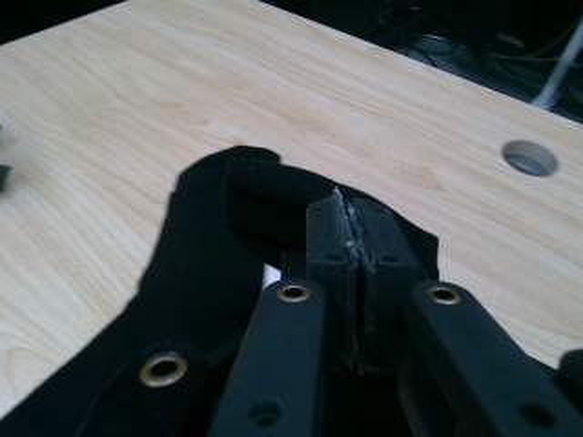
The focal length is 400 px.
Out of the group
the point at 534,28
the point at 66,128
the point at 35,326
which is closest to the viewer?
the point at 35,326

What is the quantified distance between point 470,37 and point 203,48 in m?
1.420

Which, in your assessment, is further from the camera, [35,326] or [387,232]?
[35,326]

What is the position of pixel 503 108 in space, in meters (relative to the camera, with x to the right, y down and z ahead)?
(0.217, -0.112, 0.391)

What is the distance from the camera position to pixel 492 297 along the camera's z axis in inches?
10.01

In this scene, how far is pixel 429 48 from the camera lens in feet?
5.710

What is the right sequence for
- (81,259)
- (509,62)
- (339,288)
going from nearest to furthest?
(339,288), (81,259), (509,62)

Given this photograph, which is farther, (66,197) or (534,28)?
(534,28)

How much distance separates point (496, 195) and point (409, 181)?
0.234ft

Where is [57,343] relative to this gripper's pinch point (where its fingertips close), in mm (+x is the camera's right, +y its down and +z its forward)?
(-154, 66, 130)

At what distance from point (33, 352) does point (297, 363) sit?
0.243 meters

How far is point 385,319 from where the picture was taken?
8.2cm

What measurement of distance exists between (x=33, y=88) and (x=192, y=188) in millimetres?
243

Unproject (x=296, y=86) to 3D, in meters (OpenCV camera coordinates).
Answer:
(0.005, -0.138, 0.415)

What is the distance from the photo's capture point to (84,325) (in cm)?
24.9

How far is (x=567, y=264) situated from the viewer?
27.0cm

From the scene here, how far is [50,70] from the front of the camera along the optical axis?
17.26 inches

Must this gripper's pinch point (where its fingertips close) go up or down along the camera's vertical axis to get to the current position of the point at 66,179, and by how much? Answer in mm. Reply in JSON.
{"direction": "up", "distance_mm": 41}

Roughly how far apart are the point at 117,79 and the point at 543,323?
44.5 cm

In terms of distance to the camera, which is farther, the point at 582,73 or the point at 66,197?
the point at 582,73

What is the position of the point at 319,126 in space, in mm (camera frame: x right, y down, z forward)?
(27, -87, 373)

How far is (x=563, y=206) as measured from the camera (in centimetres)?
30.5

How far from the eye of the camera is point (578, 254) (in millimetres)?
276

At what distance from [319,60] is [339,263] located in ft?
1.356

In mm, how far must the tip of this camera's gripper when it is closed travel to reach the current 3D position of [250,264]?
164

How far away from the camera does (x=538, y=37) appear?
62.04 inches

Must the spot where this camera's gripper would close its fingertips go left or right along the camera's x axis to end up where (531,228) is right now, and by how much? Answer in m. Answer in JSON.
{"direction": "right", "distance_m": 0.168}
